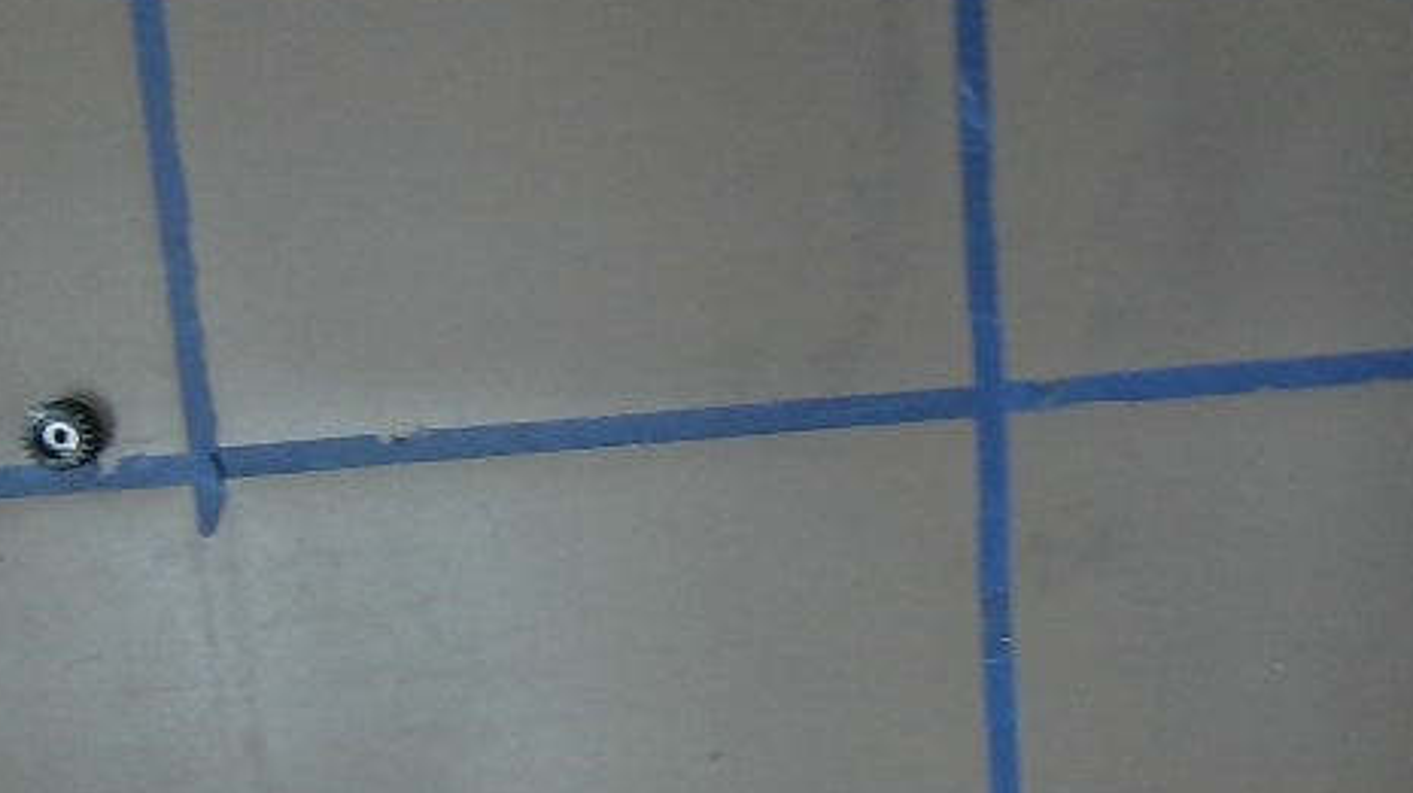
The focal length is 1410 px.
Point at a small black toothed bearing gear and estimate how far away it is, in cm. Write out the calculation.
Position in the image: (68, 426)
Edges: (24, 443), (104, 423)
Size in pixels = √((104 − 24)² + (443 − 423)²) = 82 px
Physical size ≈ 2.4 cm
Depth = focal length × physical size ÷ size in pixels = 1410 × 2.4 ÷ 82 = 41.3 cm
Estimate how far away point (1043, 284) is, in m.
0.436
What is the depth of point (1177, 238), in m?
0.434
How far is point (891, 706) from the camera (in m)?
0.460
